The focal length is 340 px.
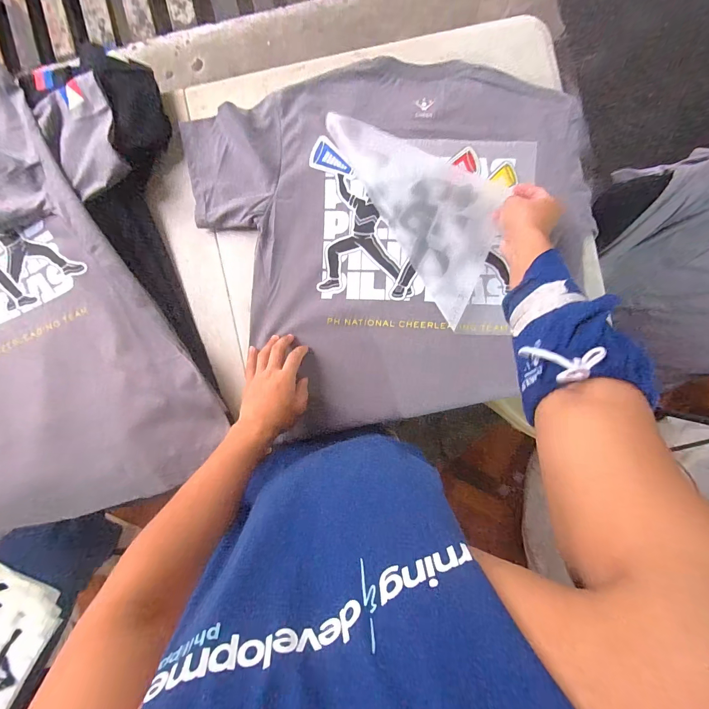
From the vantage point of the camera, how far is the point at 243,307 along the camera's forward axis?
56.3 centimetres

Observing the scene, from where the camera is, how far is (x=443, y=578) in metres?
0.194

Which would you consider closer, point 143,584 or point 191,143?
point 143,584

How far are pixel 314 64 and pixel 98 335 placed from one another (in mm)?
565

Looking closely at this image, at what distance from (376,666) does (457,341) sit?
1.510ft

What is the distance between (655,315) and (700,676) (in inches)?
36.35

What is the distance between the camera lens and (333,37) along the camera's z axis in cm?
135.8

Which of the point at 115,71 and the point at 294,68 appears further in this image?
the point at 294,68

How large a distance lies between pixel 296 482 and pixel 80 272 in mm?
476

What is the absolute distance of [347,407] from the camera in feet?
1.862

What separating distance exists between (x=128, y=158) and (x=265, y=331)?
327 mm

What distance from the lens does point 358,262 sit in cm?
55.9

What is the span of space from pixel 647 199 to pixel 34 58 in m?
2.164

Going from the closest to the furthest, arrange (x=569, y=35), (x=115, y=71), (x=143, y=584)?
(x=143, y=584), (x=115, y=71), (x=569, y=35)

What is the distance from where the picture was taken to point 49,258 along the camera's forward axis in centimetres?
53.5

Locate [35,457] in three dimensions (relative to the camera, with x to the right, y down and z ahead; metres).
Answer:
(-0.512, 0.166, 0.548)

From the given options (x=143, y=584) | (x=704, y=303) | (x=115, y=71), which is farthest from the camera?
(x=704, y=303)

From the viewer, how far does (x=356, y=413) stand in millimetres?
567

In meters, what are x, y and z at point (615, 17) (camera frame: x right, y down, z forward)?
(0.986, -1.274, 1.291)

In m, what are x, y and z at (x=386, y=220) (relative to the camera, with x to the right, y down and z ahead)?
(0.051, -0.216, 0.550)

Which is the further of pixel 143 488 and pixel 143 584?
pixel 143 488

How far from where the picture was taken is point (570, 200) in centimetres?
55.0

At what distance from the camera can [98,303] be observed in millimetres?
530
